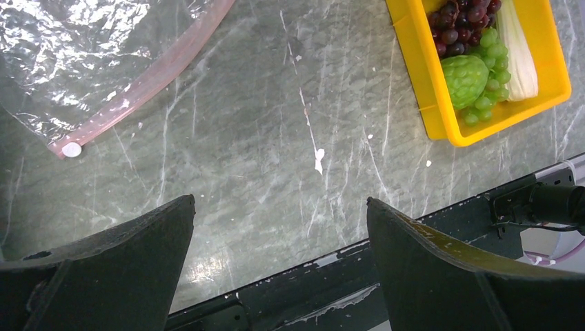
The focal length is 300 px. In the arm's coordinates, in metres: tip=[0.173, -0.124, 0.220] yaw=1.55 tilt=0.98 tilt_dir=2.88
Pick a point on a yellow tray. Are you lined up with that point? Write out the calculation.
Yellow tray: at (421, 55)
Spot straight below the gripper: (226, 190)
Gap right in the picture: about 0.248 m
Gap up in the picture: about 0.184 m
Picture right, in the arm's axes = (cos(yaw), sin(yaw)) = (cos(1.55), sin(1.55)) = (0.021, 1.000)
Picture up, in the arm's axes = (-sin(yaw), cos(yaw)) = (-1.000, 0.021)
Move = gap right * picture right + gap up * picture up = 0.248 * (0.021, 1.000) + 0.184 * (-1.000, 0.021) = (-0.179, 0.252) m
Target = tip + move = (0.173, -0.124) + (-0.179, 0.252) = (-0.006, 0.128) m
Length of the move = sqrt((-0.179)^2 + 0.252^2) = 0.309 m
Lined up (within 0.02 m)? 0.309 >= 0.02, so no
